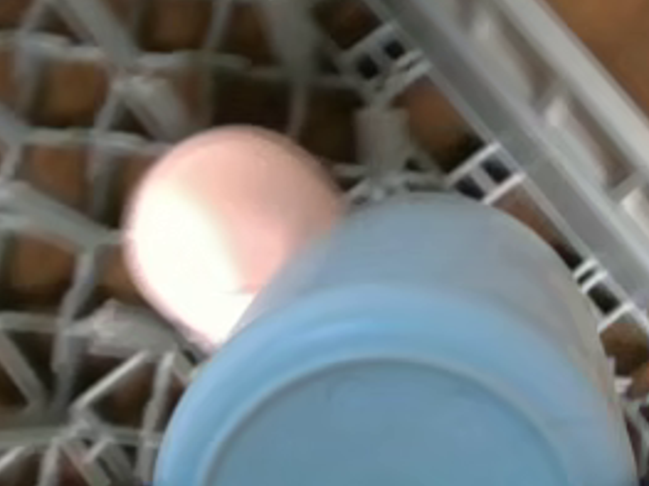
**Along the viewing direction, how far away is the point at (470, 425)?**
82 mm

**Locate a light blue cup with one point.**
(398, 477)

